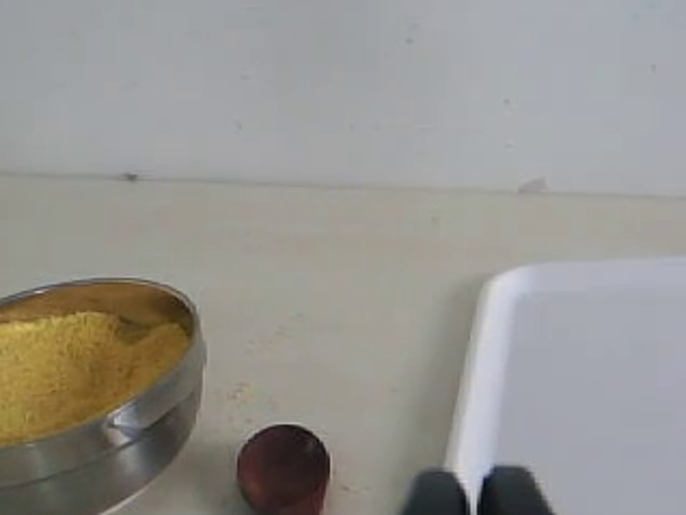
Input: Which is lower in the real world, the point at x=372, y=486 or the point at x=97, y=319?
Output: the point at x=372, y=486
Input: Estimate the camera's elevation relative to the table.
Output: 291 millimeters
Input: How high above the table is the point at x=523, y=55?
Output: 98 millimeters
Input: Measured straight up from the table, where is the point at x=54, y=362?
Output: 42 millimeters
